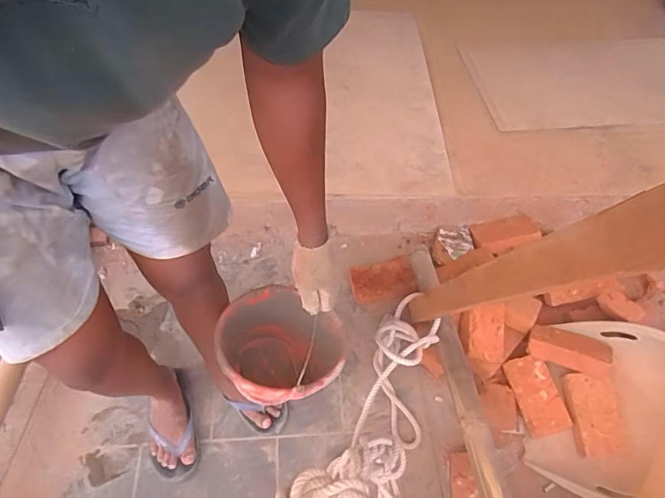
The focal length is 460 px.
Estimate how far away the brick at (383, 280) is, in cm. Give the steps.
Opposite edges: (351, 288), (414, 273)
True size ≈ 19.7 cm
Apparent size = √((414 − 351)² + (288 − 273)²) = 65 px
Distance = focal length × true size ÷ apparent size = 460 × 19.7 ÷ 65 = 139.4 cm
